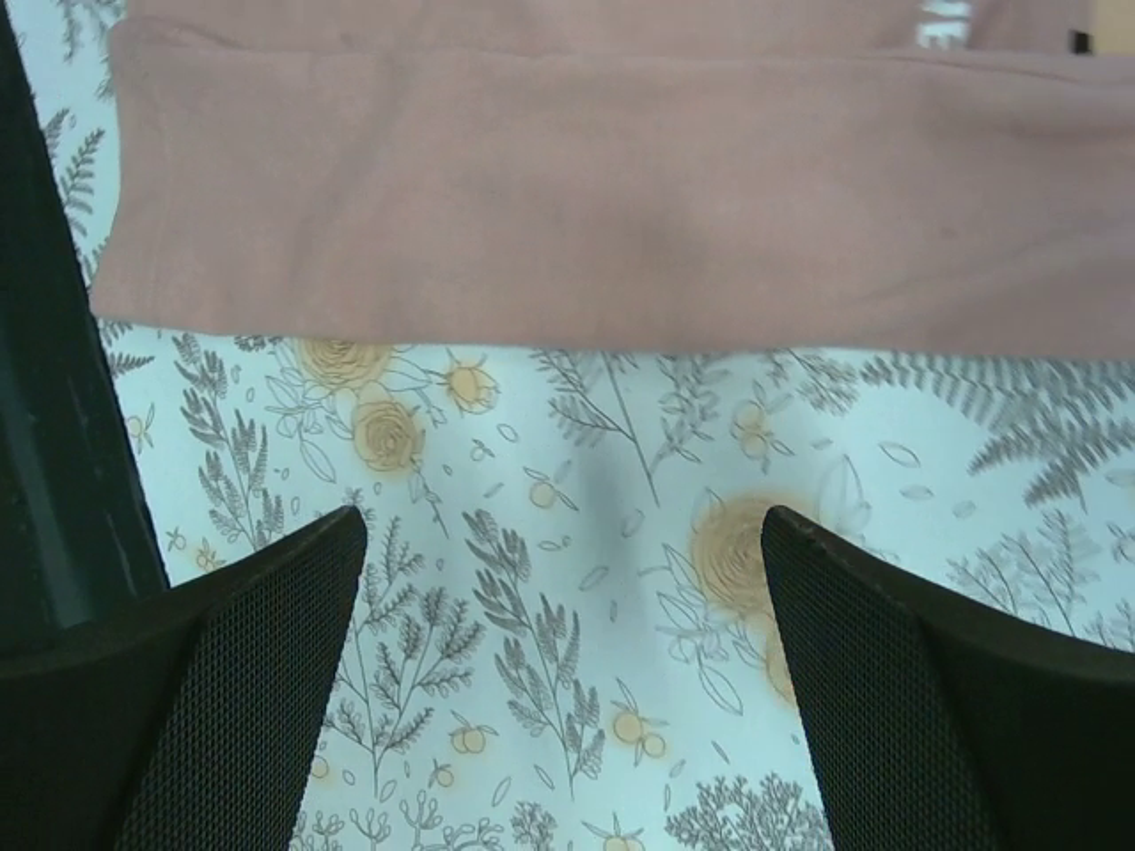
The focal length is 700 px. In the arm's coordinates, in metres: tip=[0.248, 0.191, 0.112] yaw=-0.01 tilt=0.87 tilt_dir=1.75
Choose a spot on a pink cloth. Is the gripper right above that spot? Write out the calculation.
Pink cloth: pixel (518, 172)
Going straight down, the gripper lands at: (624, 482)
Offset right in the picture ≈ -0.038 m
Offset up in the picture ≈ 0.109 m
Picture right, in the arm's axes = (cos(yaw), sin(yaw)) = (cos(-0.01), sin(-0.01)) = (1.000, -0.010)
Picture up, in the arm's axes = (-sin(yaw), cos(yaw)) = (0.010, 1.000)
Move = offset right × picture right + offset up × picture up = -0.038 × (1.000, -0.010) + 0.109 × (0.010, 1.000) = (-0.037, 0.109) m
Goal = tip + move = (0.248, 0.191) + (-0.037, 0.109) = (0.211, 0.300) m
Distance to move = √((-0.037)² + 0.109²) = 0.115 m
Lined up (within 0.02 m)? 0.115 ≥ 0.02, so no
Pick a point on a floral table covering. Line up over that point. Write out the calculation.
Floral table covering: pixel (564, 678)
Going straight down, the gripper lands at: (624, 482)
Offset right in the picture ≈ -0.022 m
Offset up in the picture ≈ -0.072 m
Picture right, in the arm's axes = (cos(yaw), sin(yaw)) = (cos(-0.01), sin(-0.01)) = (1.000, -0.010)
Picture up, in the arm's axes = (-sin(yaw), cos(yaw)) = (0.010, 1.000)
Move = offset right × picture right + offset up × picture up = -0.022 × (1.000, -0.010) + (-0.072) × (0.010, 1.000) = (-0.023, -0.072) m
Goal = tip + move = (0.248, 0.191) + (-0.023, -0.072) = (0.225, 0.119) m
Distance to move = √((-0.023)² + (-0.072)²) = 0.076 m
Already lined up (within 0.02 m)? 0.076 ≥ 0.02, so no
